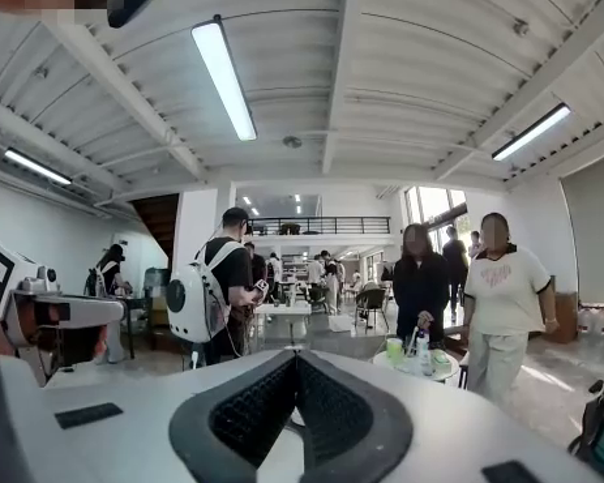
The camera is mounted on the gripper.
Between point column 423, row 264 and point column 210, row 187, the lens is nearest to point column 423, row 264.
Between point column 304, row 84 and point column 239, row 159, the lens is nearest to point column 304, row 84.
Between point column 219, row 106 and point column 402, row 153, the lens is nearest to point column 219, row 106.
